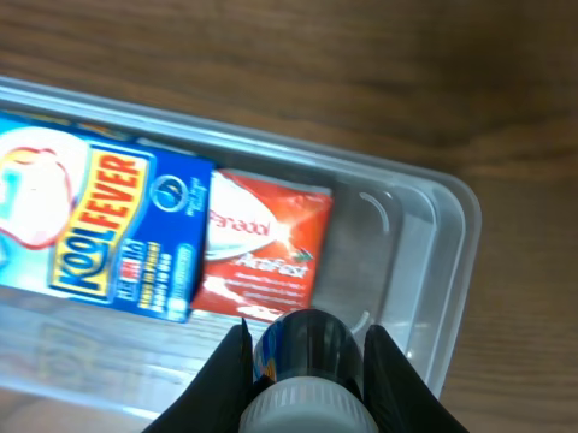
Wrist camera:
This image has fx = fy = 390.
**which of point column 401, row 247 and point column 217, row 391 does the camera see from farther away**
point column 401, row 247

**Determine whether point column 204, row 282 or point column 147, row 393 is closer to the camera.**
point column 204, row 282

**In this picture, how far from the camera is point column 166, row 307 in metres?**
0.24 metres

